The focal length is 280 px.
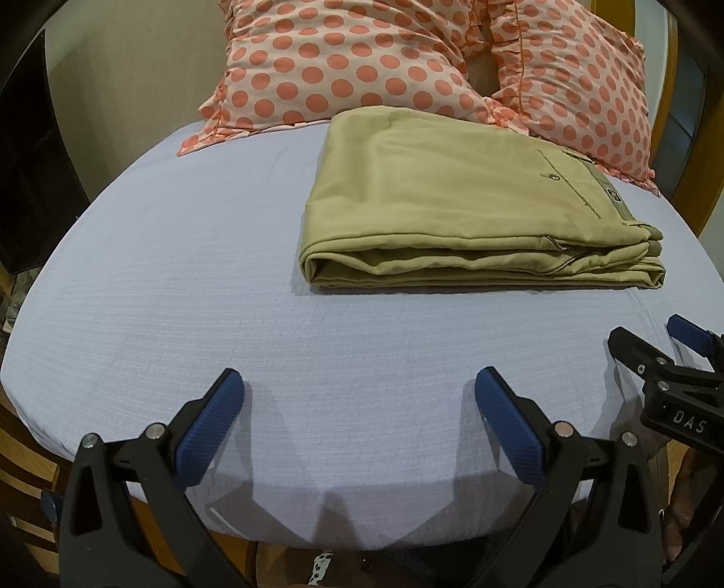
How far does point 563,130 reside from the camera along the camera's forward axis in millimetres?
296

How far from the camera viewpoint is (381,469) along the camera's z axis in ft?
0.295

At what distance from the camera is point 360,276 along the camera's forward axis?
13.9cm

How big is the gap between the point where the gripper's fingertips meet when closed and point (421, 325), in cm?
3.6

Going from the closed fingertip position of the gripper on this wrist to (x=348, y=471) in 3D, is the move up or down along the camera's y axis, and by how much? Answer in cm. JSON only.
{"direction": "down", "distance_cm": 3.1}

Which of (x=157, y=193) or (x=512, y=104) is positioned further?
(x=512, y=104)

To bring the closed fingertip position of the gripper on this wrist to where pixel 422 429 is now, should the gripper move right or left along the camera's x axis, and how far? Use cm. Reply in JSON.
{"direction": "right", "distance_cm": 2.5}

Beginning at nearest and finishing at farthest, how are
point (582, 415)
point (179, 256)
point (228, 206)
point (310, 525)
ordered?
point (310, 525)
point (582, 415)
point (179, 256)
point (228, 206)

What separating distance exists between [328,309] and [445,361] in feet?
0.202

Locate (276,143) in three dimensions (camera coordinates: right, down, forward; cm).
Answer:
(-9.8, -17.8, 27.8)

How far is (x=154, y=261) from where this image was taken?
6.33 inches

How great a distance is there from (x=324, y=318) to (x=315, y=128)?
0.288 meters

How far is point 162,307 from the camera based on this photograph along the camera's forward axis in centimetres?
13.6

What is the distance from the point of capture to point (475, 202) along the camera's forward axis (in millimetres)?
168

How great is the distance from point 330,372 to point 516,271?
11.5cm

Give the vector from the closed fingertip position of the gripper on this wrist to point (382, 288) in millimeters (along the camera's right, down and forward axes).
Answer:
(12, -39, 15)

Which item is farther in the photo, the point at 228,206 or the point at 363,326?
the point at 228,206

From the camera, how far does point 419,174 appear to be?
190mm

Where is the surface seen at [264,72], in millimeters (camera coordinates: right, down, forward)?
(-130, -301, 266)

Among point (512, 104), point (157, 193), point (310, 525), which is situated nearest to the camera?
point (310, 525)

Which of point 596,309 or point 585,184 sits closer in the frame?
point 596,309

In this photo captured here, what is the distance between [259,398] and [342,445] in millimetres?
41

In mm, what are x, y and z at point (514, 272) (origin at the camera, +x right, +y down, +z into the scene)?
(87, -13, 140)

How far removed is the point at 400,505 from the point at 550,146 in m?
0.390

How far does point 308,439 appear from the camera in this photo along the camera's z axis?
9.8 cm

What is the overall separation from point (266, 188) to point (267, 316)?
0.428ft

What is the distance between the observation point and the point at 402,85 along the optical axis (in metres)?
0.291
